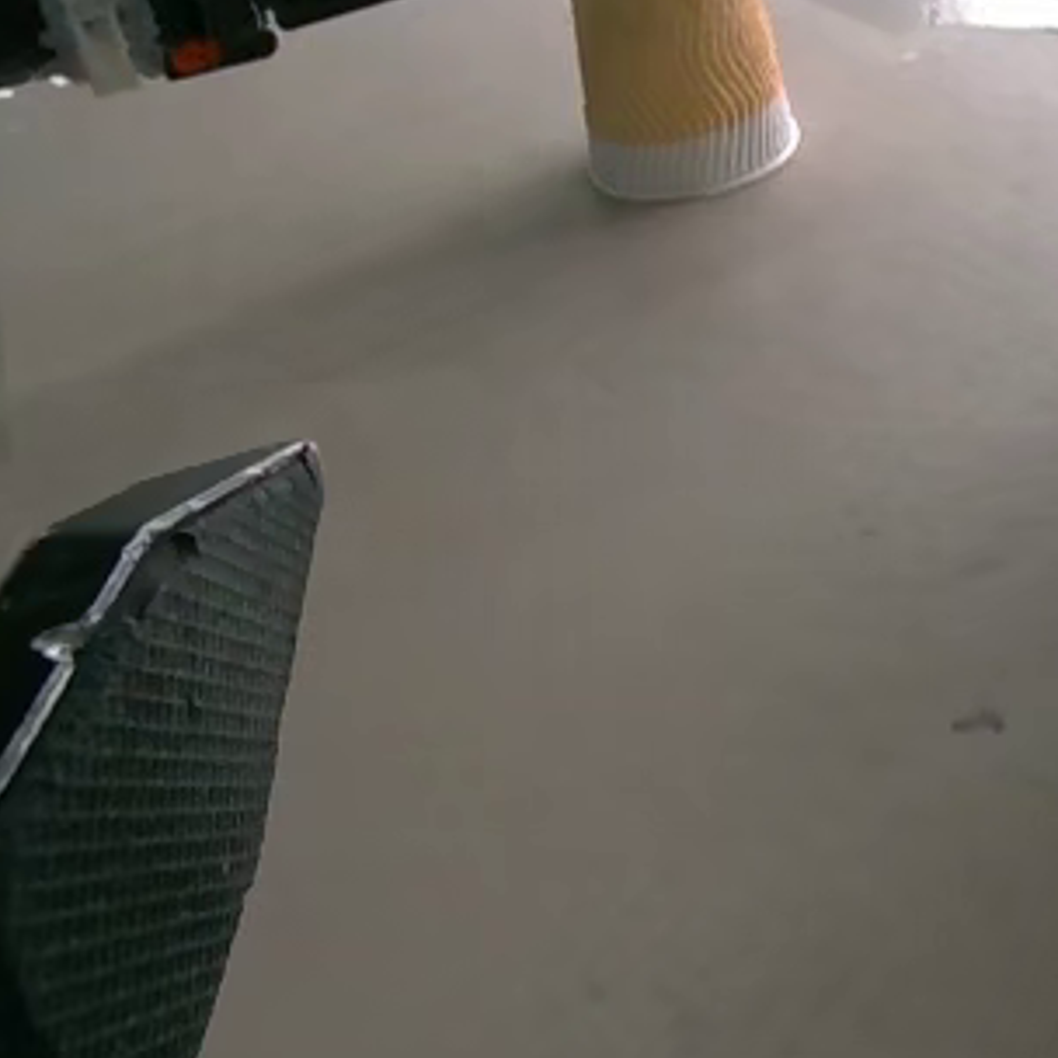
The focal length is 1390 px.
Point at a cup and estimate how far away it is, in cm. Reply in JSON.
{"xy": [687, 116], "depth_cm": 42.1}
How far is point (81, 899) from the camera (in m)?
0.065
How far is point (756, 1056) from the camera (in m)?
0.192
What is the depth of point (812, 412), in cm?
32.3
